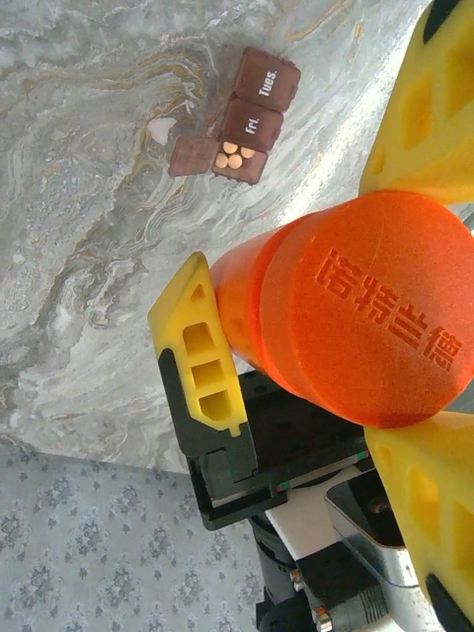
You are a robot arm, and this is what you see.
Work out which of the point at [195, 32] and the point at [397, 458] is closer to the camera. the point at [397, 458]
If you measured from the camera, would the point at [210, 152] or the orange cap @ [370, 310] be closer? the orange cap @ [370, 310]
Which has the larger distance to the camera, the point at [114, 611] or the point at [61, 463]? the point at [61, 463]
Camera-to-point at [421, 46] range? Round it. roughly 0.06 meters
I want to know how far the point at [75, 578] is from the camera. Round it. roughly 0.56 meters
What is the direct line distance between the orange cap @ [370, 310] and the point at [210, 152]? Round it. roughly 0.23 meters
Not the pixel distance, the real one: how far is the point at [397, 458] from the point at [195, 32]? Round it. roughly 0.28 meters
